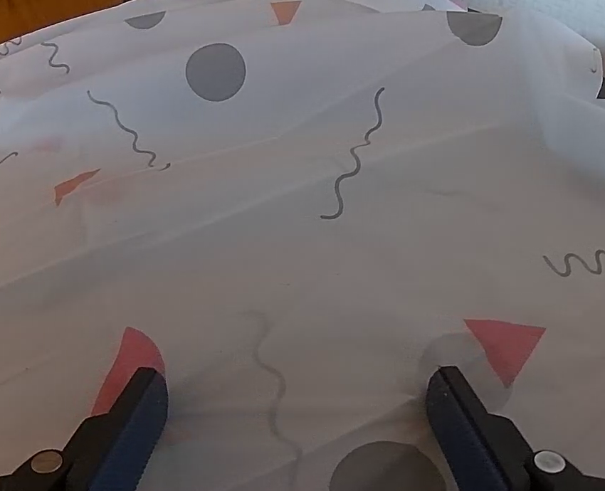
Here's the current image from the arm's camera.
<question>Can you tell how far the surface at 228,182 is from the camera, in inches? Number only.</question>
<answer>7</answer>
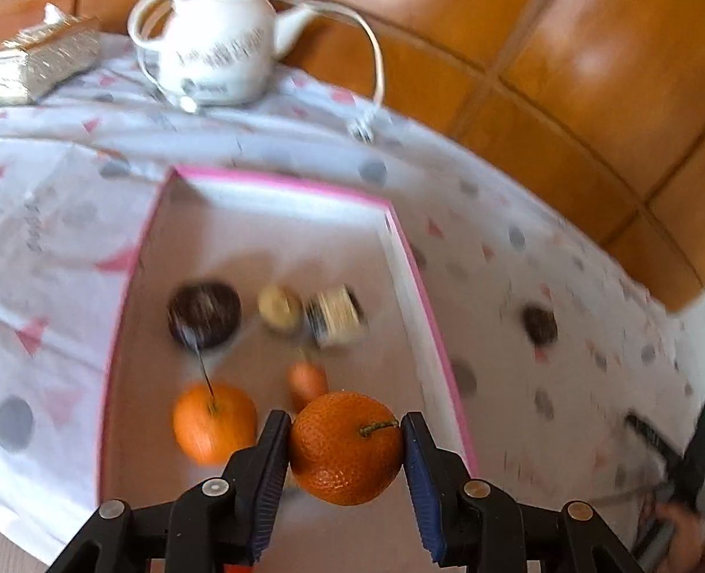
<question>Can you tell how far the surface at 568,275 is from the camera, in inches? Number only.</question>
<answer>18</answer>
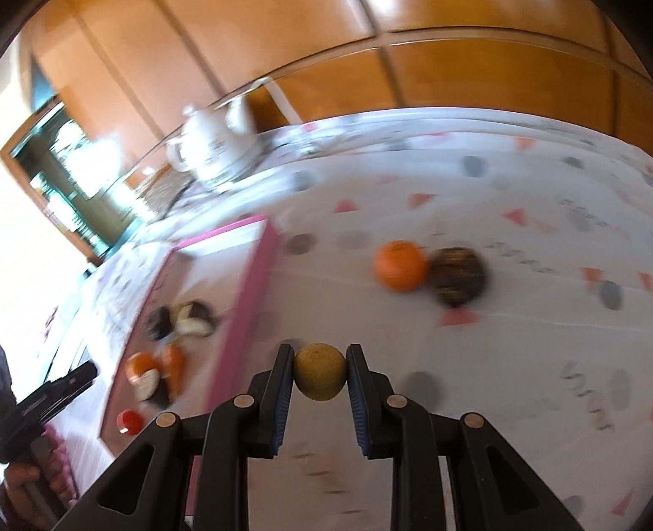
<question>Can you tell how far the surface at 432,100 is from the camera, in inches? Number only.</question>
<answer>13</answer>
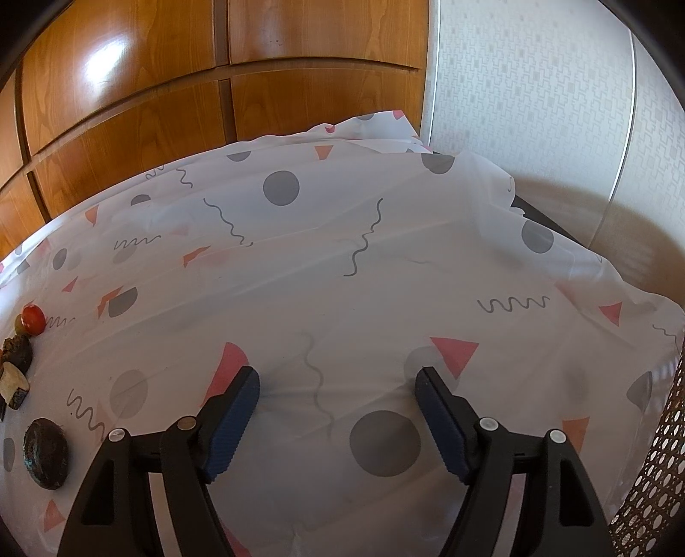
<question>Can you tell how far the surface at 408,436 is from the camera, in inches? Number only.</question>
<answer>4</answer>
